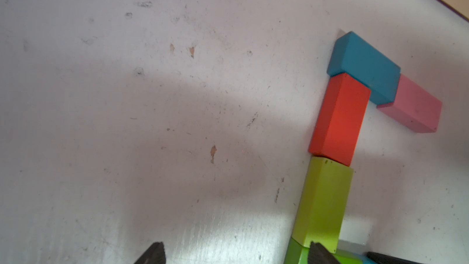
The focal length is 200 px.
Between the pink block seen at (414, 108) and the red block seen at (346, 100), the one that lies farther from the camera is the pink block.
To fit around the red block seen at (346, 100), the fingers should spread 3.2 cm.
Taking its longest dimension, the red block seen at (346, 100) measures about 5.9 cm.
